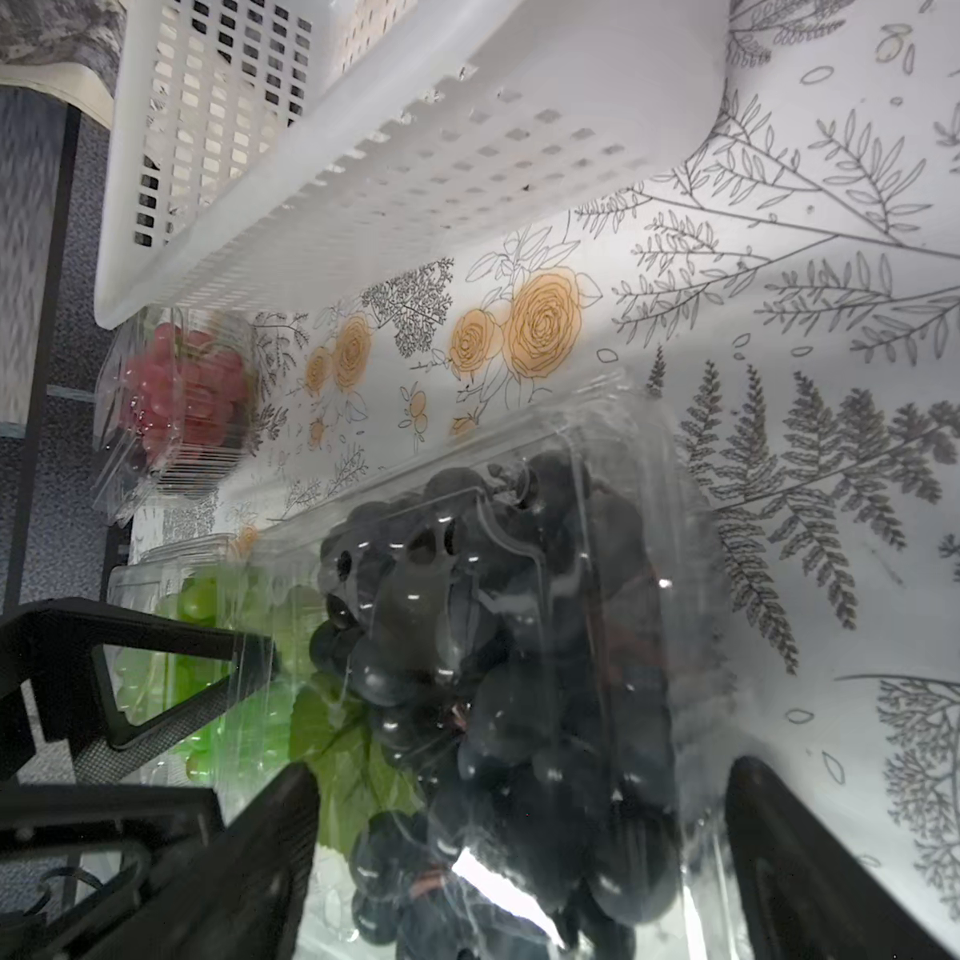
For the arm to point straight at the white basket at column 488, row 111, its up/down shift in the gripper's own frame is 10.5cm up.
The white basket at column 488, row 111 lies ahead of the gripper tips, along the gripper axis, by 8.8cm.
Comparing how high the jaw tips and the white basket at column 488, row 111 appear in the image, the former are lower.
